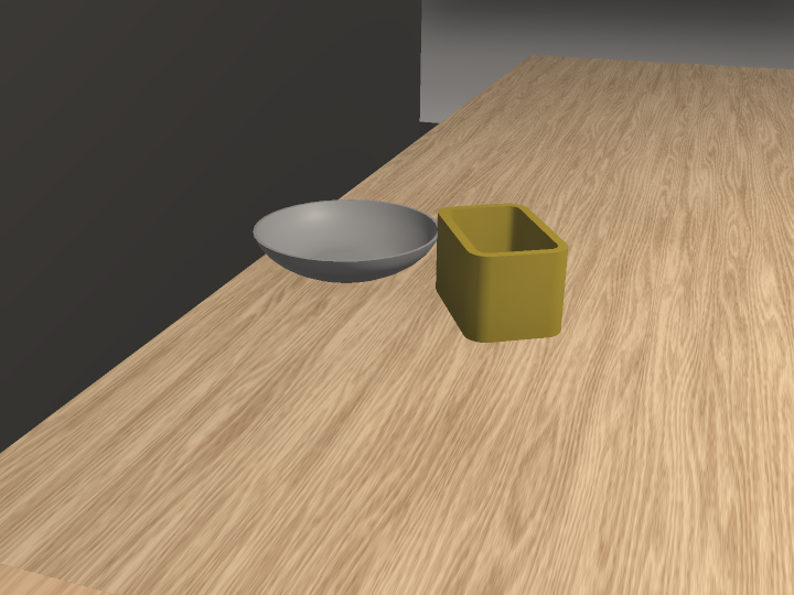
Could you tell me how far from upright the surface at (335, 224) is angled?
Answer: approx. 47°
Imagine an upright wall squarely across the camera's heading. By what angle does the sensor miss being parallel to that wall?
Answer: approx. 24°
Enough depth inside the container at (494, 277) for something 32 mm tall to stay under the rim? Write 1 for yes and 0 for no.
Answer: 1
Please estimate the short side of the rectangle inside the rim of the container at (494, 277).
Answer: approx. 65 mm
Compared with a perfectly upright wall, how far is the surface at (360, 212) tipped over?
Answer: approx. 32°
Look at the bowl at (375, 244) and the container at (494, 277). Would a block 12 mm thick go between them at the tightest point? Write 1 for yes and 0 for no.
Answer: 0
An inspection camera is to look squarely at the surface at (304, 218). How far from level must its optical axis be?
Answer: approx. 36°
